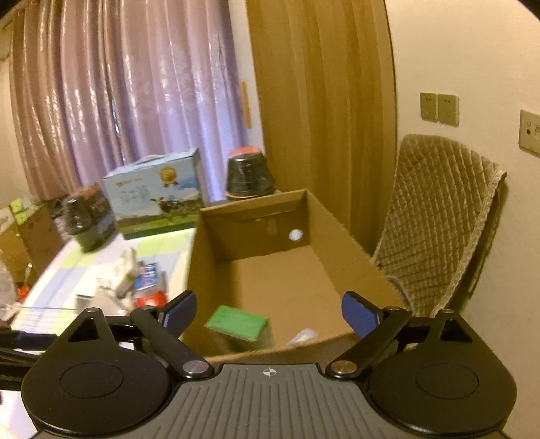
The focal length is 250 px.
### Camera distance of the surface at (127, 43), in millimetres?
1050 mm.

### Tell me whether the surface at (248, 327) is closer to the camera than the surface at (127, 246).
Yes.

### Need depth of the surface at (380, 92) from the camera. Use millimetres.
713 mm.

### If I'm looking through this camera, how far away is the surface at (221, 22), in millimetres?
1095 mm.

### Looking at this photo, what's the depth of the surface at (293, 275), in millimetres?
464 mm.

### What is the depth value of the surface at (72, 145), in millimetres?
1265 mm.

